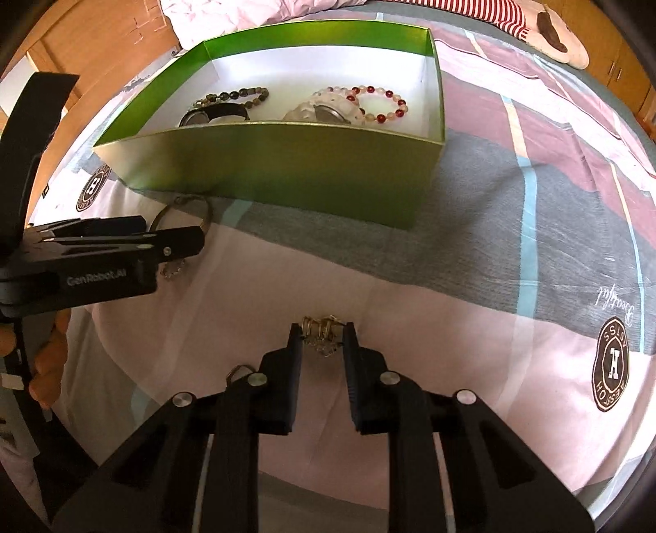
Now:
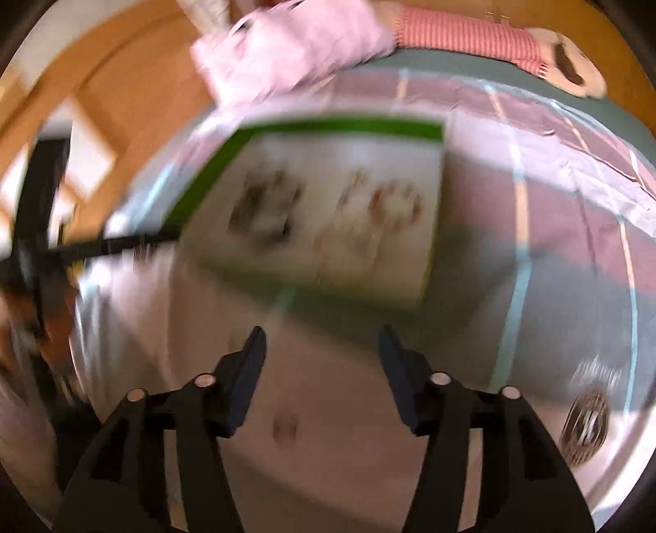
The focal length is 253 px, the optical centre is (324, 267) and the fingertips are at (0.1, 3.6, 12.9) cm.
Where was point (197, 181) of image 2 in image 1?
[143, 92]
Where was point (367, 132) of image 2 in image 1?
[340, 43]
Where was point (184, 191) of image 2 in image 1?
[128, 102]
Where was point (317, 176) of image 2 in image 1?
[282, 86]
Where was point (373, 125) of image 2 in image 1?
[347, 35]
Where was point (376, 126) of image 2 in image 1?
[350, 35]
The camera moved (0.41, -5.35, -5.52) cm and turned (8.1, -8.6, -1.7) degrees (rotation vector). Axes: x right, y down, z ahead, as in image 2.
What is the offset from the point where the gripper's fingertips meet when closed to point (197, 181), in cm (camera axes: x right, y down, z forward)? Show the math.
In image 1: (143, 92)
Lens distortion: too large to triangulate
Depth by eye ≈ 27.9 cm
Right of the camera ≈ -16.1 cm
Down from the camera ≈ -10.9 cm
Offset = (right, down, depth) - fingertips = (-16.1, -10.9, 27.9) - (0.1, 3.6, 12.9) = (-16.2, -14.5, 15.0) cm
If I closed now, would that point be between the fingertips? no
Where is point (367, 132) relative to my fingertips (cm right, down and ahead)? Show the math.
In image 1: (340, 43)
Lens distortion: too large to triangulate
Depth by eye ≈ 27.3 cm
Right of the camera ≈ 5.3 cm
Down from the camera ≈ -16.4 cm
Offset = (right, down, depth) - fingertips = (5.3, -16.4, 27.3) - (0.1, 3.6, 12.9) = (5.2, -20.0, 14.4) cm
If I closed now, would that point be between the fingertips? no
